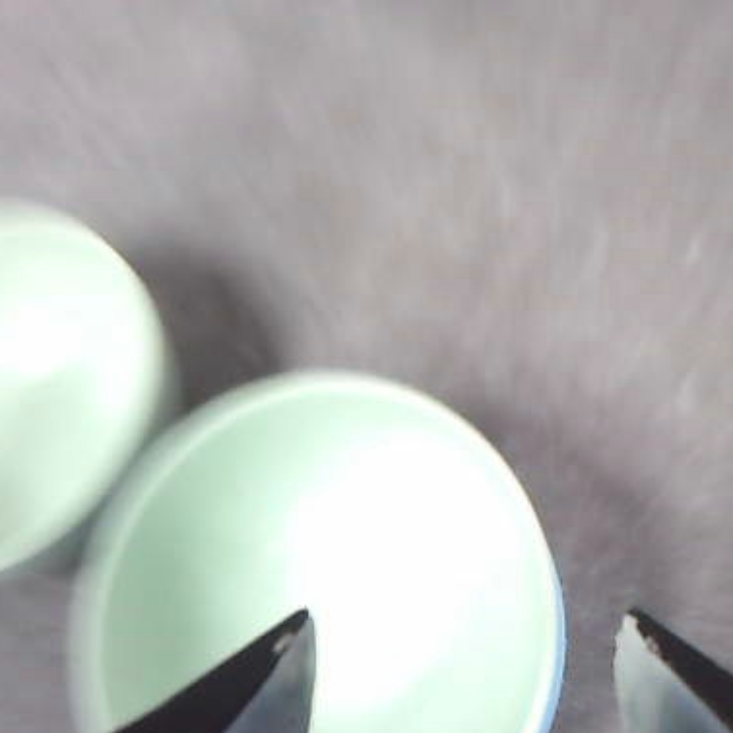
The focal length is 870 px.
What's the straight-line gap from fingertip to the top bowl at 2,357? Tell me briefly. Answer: It's 29.1 cm.
